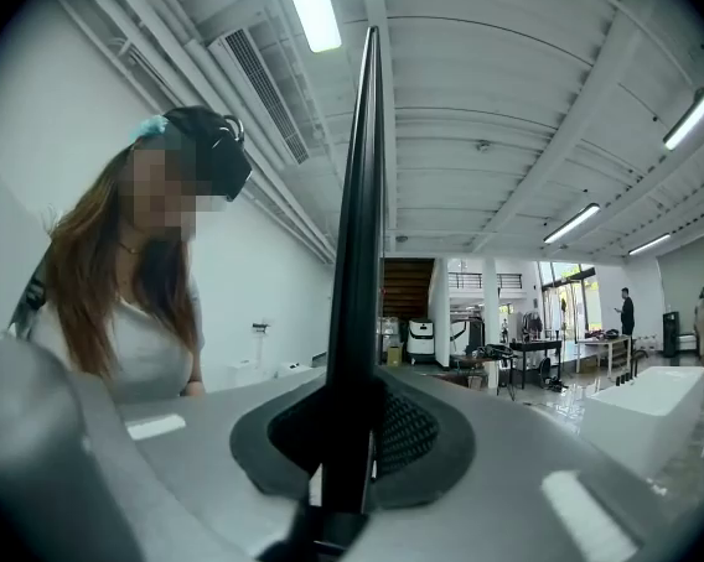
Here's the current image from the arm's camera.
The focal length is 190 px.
<question>how much further back is point (518, 287) compared to point (481, 350)
In cm, please. Roughly is fine.</question>
<answer>298 centimeters</answer>
<question>Please give distance of point (518, 287) from point (409, 120). In cm, please. Roughly is fine.</question>
<answer>684 centimeters</answer>
<question>hey which is further back, point (224, 334) or point (524, 238)</question>
<answer>Point (524, 238)</answer>
<question>Out of point (270, 364) and point (418, 349), which one is the farther away?</question>
<answer>Point (418, 349)</answer>
<question>Estimate depth: point (409, 120). In cm, please. Roughly is fine.</question>
<answer>116 centimeters</answer>
<question>Report the point-to-point distance between point (418, 349) and point (524, 238). In cm, please. Roughly is fine.</question>
<answer>301 centimeters</answer>
